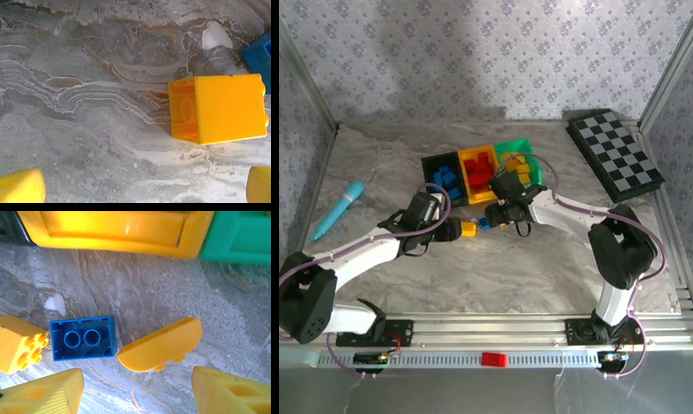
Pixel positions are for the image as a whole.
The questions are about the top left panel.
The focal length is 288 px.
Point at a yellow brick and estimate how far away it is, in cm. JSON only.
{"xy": [218, 109], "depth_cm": 13.5}
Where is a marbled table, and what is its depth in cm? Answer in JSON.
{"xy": [49, 119], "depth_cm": 14.1}
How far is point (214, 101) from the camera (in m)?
0.135
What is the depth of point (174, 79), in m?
0.165
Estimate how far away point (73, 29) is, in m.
0.150
